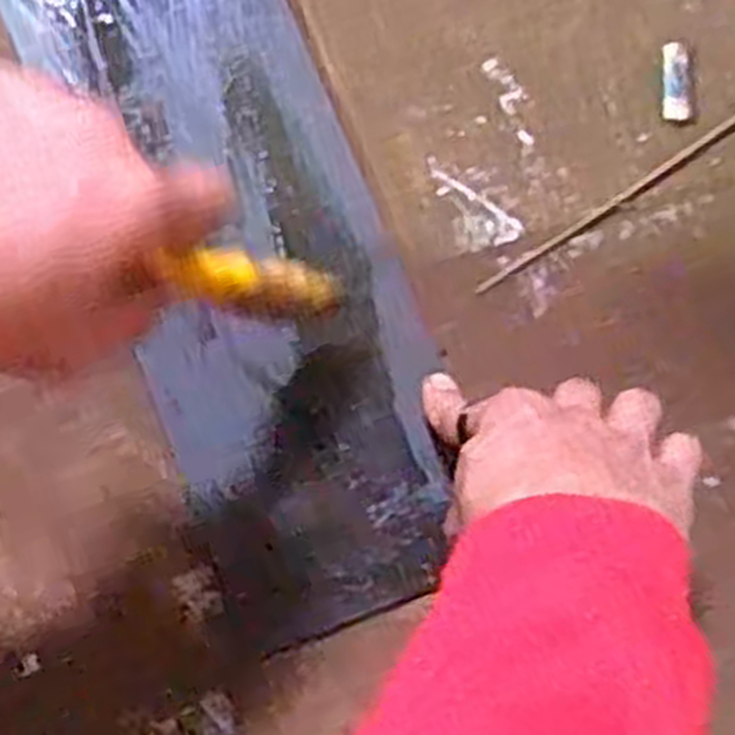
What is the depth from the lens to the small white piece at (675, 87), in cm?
51.1
